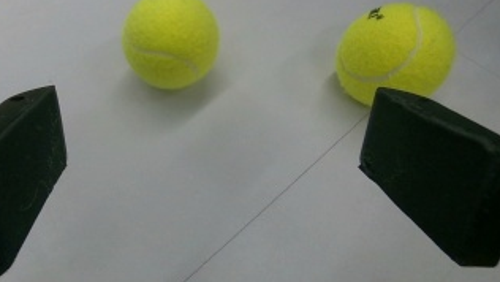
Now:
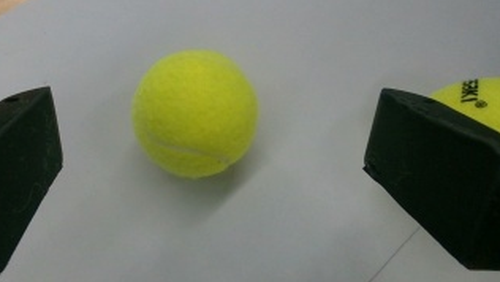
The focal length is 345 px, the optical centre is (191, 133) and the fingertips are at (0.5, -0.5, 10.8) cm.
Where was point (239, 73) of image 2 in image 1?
[203, 3]
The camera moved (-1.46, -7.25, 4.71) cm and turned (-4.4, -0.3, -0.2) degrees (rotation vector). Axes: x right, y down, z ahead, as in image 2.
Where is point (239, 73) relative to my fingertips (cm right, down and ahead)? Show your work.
Match in image 1: (203, 3)
Lens distortion: small
With the camera's turn undone = (203, 3) rotated by (4.4, 0.3, 0.2) degrees = (206, -28)
Parallax in y = -28 − 73 = -101 px
Pixels from centre = -28 − 133 = -161 px
Depth = (focal length × move down − pixels from centre × move ahead) ÷ parallax = (345 × (-7.25) − (-161) × 4.71) ÷ (-101) = (-2501.25 − (-758.31)) ÷ (-101) = -1742.94 ÷ (-101) = 17.3 cm
Right of the camera = (x − centre x) × depth ÷ focal length = (239 − 191) × 17.3 ÷ 345 = 2.4 cm
Down from the camera = (y − centre y) × depth ÷ focal length = (73 − 133) × 17.3 ÷ 345 = -3.0 cm
Offset = (right, down, depth) − fingertips = (2.4, -3.0, 17.3) − (0.5, -0.5, 10.8) = (1.9, -2.5, 6.5) cm
Between the fingers? no
